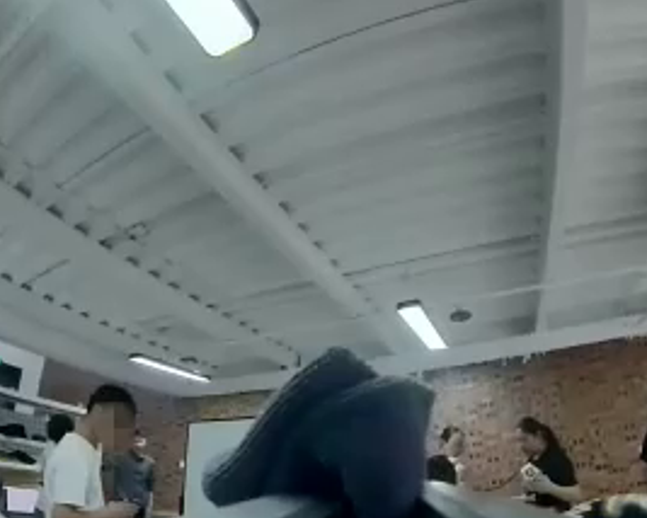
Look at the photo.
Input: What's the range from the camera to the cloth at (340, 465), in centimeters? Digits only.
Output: 9.0
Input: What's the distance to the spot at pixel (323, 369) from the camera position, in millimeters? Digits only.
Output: 102
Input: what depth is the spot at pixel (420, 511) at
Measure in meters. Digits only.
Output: 0.085
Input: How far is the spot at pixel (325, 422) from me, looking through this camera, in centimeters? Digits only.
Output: 9.5
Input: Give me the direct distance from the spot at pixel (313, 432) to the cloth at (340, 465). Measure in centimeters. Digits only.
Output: 1.2
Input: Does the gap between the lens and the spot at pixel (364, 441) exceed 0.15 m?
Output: nope
